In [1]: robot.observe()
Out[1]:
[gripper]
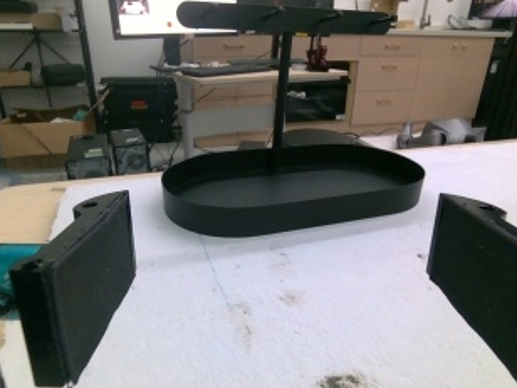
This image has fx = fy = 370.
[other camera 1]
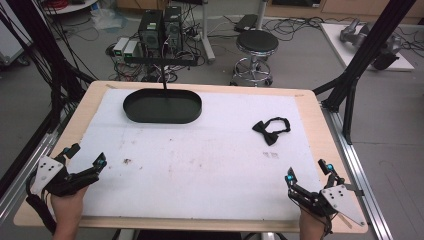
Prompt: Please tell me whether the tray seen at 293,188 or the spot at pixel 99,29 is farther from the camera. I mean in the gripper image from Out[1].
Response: Farther: the spot at pixel 99,29

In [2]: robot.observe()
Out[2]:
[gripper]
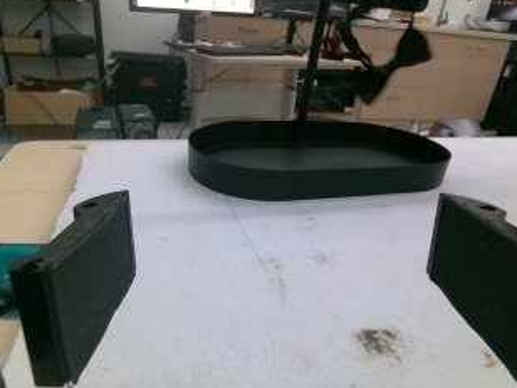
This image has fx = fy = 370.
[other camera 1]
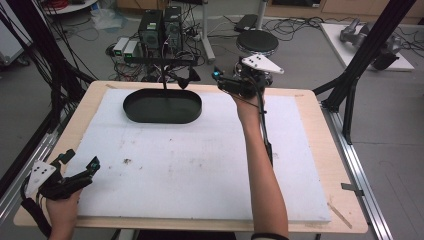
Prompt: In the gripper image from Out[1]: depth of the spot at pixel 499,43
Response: Somewhere near 3.31 m.

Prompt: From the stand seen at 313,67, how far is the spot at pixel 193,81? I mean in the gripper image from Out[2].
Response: Around 1.59 m, point to point.

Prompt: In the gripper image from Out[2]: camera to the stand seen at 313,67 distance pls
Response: 0.43 m from the camera.

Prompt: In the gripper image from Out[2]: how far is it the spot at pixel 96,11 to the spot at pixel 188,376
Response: Just about 2.97 m.

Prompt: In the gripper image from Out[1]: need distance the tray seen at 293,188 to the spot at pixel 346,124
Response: Close to 2.87 m.

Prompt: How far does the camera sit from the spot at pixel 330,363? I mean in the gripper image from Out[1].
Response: Somewhere near 0.21 m.

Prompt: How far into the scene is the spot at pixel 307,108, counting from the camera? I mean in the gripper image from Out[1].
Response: Its depth is about 3.02 m.

